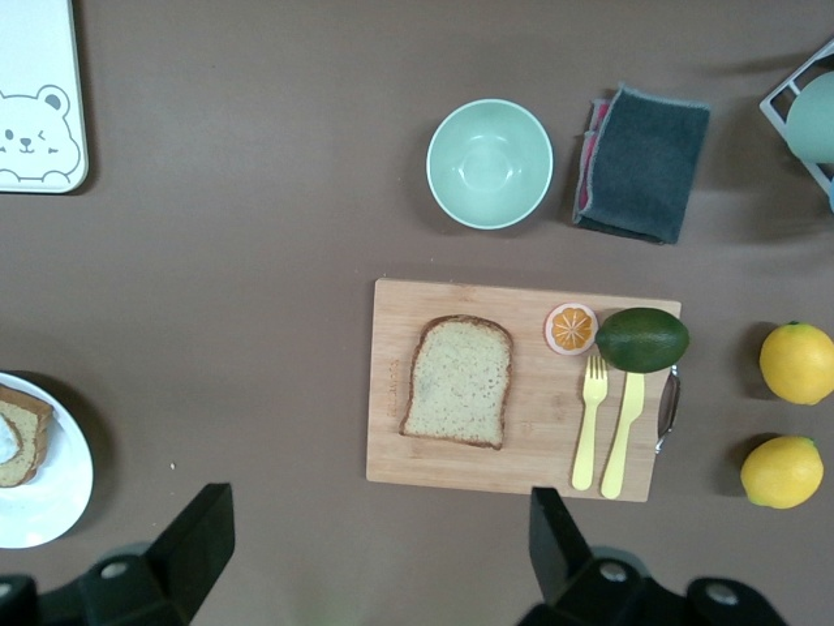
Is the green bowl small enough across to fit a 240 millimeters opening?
Yes
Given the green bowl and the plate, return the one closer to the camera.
green bowl
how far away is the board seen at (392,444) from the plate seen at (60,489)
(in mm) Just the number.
406
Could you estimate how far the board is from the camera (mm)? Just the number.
579
